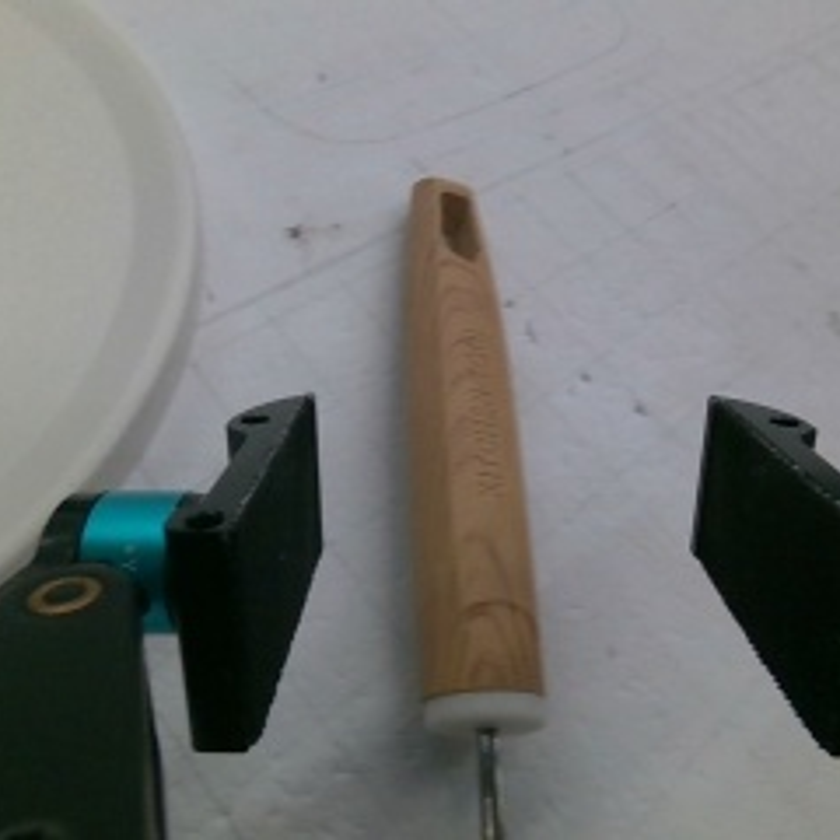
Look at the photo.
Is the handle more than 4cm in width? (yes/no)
no
